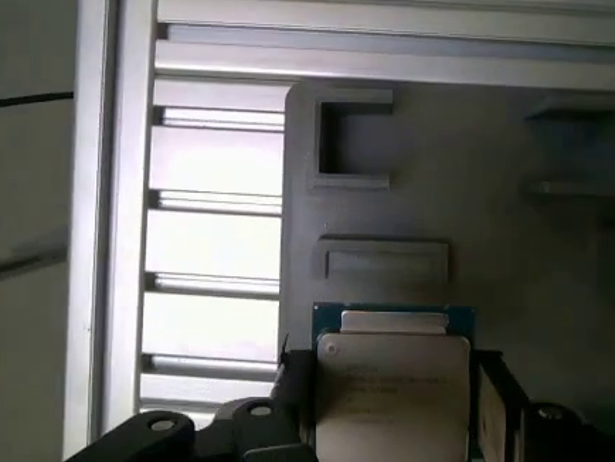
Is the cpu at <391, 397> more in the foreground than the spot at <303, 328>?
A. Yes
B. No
A
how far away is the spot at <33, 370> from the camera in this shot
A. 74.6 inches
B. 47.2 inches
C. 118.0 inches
B
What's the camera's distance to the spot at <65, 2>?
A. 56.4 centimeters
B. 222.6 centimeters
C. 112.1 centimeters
C
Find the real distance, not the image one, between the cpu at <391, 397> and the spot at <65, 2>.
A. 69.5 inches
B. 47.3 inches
B
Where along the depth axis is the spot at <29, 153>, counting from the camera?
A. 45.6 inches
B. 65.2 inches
A
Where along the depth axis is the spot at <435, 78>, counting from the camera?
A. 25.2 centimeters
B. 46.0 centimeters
A
